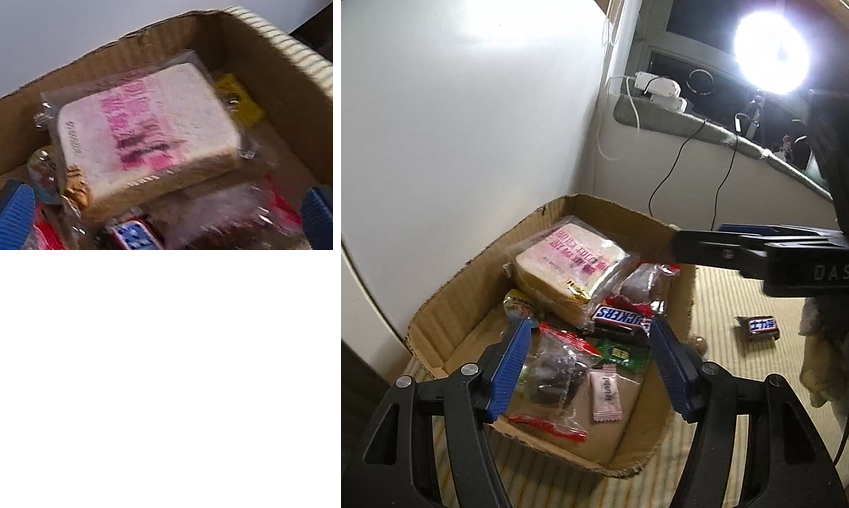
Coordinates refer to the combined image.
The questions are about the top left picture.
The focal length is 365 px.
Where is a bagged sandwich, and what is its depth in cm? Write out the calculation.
Position in the image: (145, 134)
Endpoints: (65, 169), (223, 108)
Span in pixels = √((223 − 65)² + (169 − 108)²) = 169 px
Physical span ≈ 10.1 cm
Depth = focal length × physical span / span in pixels = 365 × 10.1 / 169 = 21.8 cm
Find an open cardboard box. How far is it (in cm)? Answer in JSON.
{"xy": [310, 93], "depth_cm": 19.5}
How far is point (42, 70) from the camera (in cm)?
29.6
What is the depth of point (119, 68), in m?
0.255
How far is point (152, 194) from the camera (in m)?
0.206
